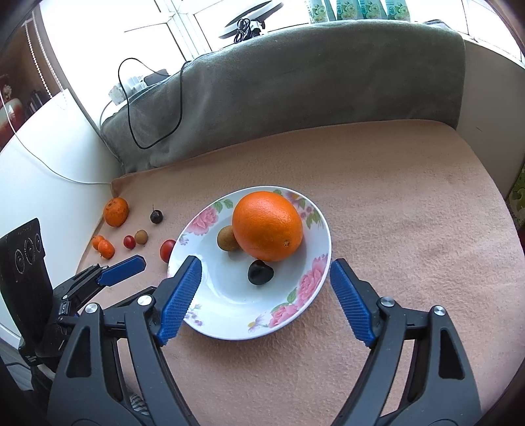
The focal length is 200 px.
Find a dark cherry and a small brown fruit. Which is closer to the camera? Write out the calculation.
Dark cherry: at (259, 272), depth ≈ 18.8 cm
Small brown fruit: at (226, 242), depth ≈ 22.4 cm
Depths: 18.8 < 22.4
Answer: dark cherry
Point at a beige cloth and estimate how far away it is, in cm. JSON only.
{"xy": [418, 218], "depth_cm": 17.2}
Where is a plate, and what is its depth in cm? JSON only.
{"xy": [228, 308], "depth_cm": 17.8}
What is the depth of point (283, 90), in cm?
27.2
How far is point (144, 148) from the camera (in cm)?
35.1
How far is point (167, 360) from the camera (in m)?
0.160
